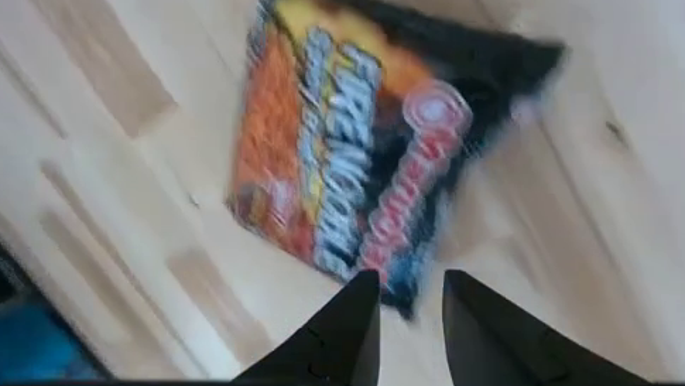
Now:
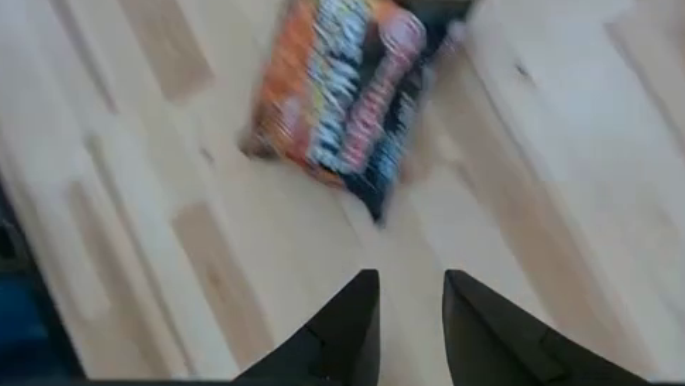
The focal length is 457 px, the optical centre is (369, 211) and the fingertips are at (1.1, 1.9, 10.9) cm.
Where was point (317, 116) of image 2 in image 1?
[321, 214]
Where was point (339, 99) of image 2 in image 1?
[348, 193]
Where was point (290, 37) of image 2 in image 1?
[265, 100]
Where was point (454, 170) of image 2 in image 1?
[504, 250]
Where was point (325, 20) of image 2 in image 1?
[314, 81]
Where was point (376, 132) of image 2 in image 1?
[401, 245]
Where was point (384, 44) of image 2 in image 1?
[409, 124]
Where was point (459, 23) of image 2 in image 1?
[527, 97]
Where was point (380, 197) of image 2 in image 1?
[411, 300]
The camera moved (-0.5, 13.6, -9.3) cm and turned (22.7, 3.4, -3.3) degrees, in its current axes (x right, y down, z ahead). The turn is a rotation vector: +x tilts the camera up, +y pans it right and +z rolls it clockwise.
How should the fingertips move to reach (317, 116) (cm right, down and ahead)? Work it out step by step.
Same point in image 1: (321, 214)
Lens distortion: small
Corrected for the turn = (321, 214) rotated by (-22.7, -3.4, 3.3) degrees = (282, 402)
Parallax in y = 402 - 116 = 286 px
Pixels from centre = 402 - 211 = 191 px
Depth = (focal length * move down - pixels from centre * move ahead) / parallax = (457 * 13.6 - 191 * (-9.3)) / 286 = (6215.2 - (-1776.3)) / 286 = 7991.5 / 286 = 27.9 cm
Right of the camera = (x - centre x) * depth / focal length = (317 - 369) * 27.9 / 457 = -3.2 cm
Down from the camera = (y - centre y) * depth / focal length = (116 - 211) * 27.9 / 457 = -5.8 cm
From the fingertips = (right, down, depth) - fingertips = (-3.2, -5.8, 27.9) - (1.1, 1.9, 10.9) = (-4.3, -7.7, 17.0) cm
Between the fingers? no
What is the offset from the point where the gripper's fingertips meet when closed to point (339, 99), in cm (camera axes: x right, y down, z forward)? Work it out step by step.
Same point in image 1: (348, 193)
Lens distortion: small
Corrected for the turn = (348, 193) rotated by (-22.7, -3.4, 3.3) degrees = (314, 380)
Parallax in y = 380 - 99 = 281 px
Pixels from centre = 380 - 211 = 169 px
Depth = (focal length * move down - pixels from centre * move ahead) / parallax = (457 * 13.6 - 169 * (-9.3)) / 281 = (6215.2 - (-1571.7)) / 281 = 7786.9 / 281 = 27.7 cm
Right of the camera = (x - centre x) * depth / focal length = (339 - 369) * 27.7 / 457 = -1.8 cm
Down from the camera = (y - centre y) * depth / focal length = (99 - 211) * 27.7 / 457 = -6.8 cm
From the fingertips = (right, down, depth) - fingertips = (-1.8, -6.8, 27.7) - (1.1, 1.9, 10.9) = (-2.9, -8.7, 16.8) cm
Between the fingers? no
